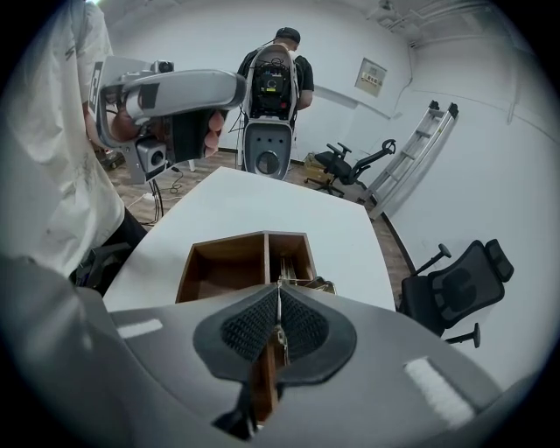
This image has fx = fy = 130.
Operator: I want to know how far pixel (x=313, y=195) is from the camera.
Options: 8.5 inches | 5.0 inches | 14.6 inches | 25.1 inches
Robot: 25.1 inches
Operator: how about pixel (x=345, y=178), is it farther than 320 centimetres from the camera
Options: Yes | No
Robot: No
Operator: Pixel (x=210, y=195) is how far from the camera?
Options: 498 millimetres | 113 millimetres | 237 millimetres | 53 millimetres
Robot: 498 millimetres
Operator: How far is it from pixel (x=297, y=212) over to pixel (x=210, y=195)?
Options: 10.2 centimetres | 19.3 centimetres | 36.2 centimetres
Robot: 36.2 centimetres
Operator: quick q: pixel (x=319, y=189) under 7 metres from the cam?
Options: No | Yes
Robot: Yes
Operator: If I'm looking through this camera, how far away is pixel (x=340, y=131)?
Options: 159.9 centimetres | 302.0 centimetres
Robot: 302.0 centimetres
